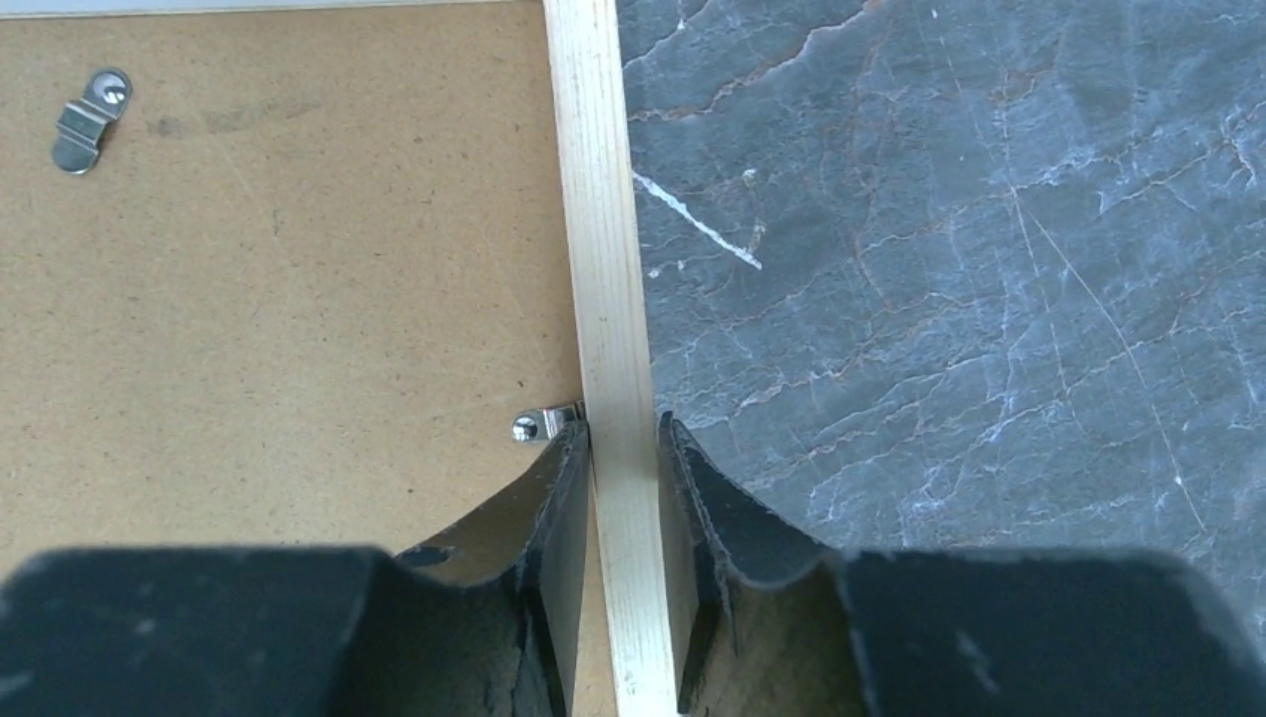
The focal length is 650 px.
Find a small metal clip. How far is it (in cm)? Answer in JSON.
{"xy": [94, 111], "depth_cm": 13.6}
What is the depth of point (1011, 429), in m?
0.184
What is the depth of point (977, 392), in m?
0.181
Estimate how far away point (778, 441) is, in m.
0.174
